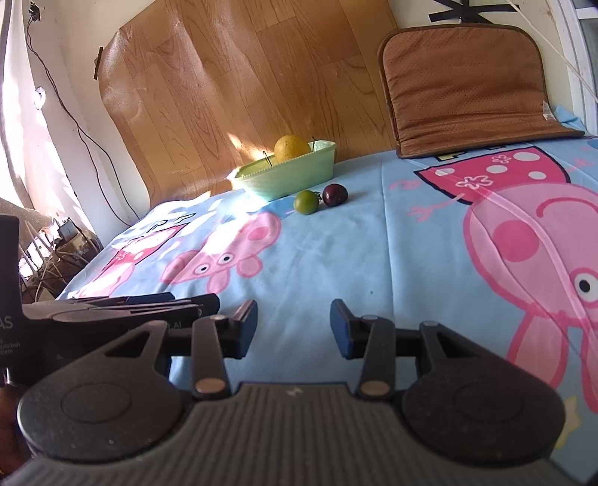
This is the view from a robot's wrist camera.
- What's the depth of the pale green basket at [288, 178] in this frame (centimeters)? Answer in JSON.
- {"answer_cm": 42.1}
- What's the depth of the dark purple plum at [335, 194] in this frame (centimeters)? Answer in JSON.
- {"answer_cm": 32.0}
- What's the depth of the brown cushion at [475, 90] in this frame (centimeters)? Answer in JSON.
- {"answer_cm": 40.1}
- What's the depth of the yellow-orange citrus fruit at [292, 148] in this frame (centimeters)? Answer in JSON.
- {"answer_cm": 44.0}
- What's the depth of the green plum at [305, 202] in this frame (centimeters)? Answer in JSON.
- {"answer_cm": 32.7}
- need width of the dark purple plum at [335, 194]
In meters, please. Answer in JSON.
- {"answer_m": 0.031}
